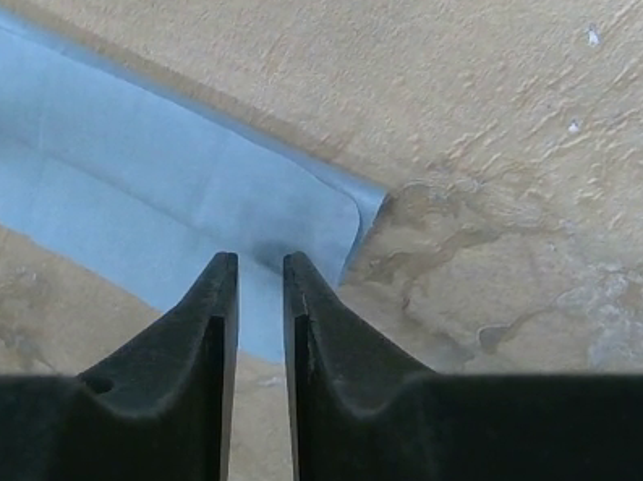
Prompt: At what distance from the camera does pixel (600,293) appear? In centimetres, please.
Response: I'd estimate 16.0 centimetres.

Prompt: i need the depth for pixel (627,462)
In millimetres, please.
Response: Pixel (627,462) sits about 34 millimetres away.

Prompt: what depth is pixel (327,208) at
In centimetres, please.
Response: Its depth is about 16.0 centimetres.

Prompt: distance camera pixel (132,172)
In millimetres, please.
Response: Approximately 170 millimetres.

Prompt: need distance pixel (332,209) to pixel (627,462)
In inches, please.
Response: About 5.0 inches, straight-line.

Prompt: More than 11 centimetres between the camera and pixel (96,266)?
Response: yes

